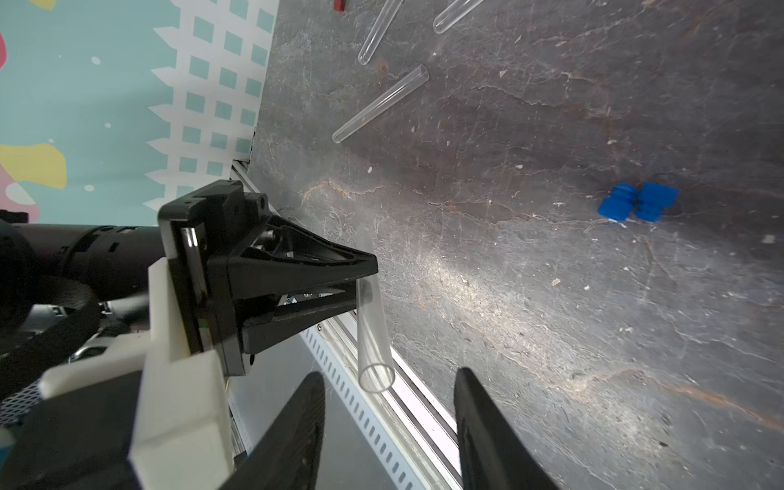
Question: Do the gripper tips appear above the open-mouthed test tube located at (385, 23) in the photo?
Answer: no

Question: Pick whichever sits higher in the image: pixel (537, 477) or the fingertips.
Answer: the fingertips

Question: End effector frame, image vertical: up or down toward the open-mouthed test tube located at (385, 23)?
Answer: up

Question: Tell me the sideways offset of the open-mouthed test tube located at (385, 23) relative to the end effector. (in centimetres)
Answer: left: 0.4 cm

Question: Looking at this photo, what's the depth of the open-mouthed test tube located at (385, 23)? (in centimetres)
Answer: roughly 31.7 cm

